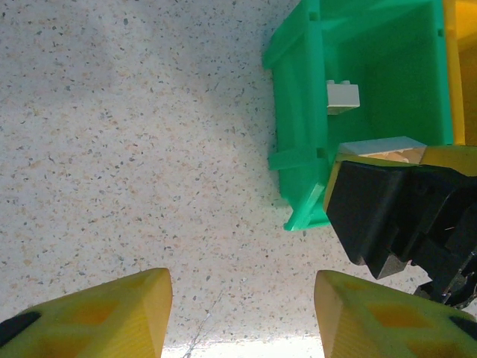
the yellow bin at (463, 26) relative offset (hand frame) (m):
right: 0.191, then up: 0.077, then forward: 0.221
fingertip plane to the green plastic bin at (384, 46) (m):
0.230
sideways move to the green plastic bin at (384, 46) (m):
right: 0.131
